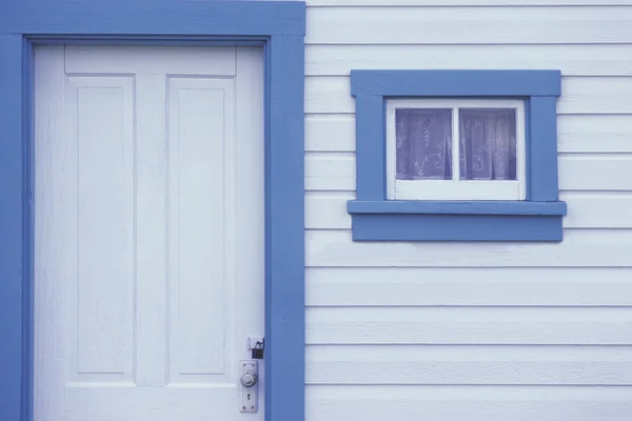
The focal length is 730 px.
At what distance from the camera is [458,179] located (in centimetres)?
323

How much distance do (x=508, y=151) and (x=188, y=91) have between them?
4.75 ft

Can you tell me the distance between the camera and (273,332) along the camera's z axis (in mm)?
3111

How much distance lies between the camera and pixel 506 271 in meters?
3.17

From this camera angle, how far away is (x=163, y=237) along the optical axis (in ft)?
10.7

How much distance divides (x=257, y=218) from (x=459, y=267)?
91 centimetres

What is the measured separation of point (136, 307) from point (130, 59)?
1103 millimetres

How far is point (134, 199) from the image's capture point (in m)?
3.25

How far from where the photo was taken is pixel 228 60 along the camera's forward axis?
328 cm

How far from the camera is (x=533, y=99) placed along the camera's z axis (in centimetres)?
315

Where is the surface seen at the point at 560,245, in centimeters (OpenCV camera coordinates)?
(105, 15, 316)

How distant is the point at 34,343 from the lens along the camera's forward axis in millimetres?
3230

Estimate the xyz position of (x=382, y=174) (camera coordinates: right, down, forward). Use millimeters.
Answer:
(287, -156, 3146)

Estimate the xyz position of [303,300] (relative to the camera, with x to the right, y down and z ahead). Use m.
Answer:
(-0.05, 0.38, 3.11)

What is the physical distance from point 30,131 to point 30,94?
160mm

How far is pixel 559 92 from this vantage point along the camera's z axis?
3148 millimetres

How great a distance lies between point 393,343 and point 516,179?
2.96ft

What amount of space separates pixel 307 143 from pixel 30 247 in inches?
49.8
